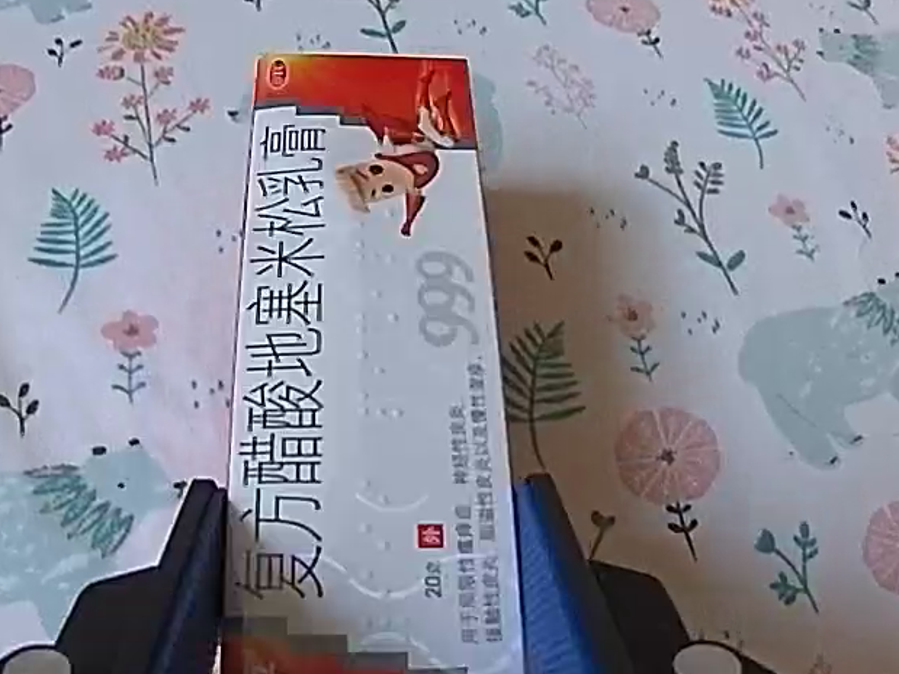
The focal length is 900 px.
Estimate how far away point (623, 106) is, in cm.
22.7
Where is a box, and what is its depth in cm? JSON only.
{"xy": [369, 634], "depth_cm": 10.7}
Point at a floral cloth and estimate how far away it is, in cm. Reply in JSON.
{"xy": [805, 167], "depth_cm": 22.1}
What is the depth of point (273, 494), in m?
0.12
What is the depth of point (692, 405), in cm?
17.7
